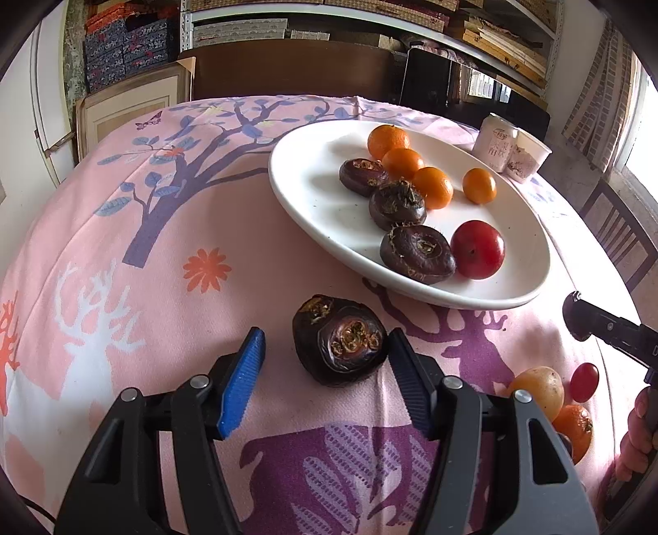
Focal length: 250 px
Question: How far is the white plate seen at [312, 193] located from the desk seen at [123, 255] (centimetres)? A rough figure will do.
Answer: 15

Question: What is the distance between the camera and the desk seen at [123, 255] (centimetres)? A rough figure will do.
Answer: 14

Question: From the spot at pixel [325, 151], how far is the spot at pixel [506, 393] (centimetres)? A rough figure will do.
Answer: 25

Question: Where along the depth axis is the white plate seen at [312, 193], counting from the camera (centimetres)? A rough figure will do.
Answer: 19

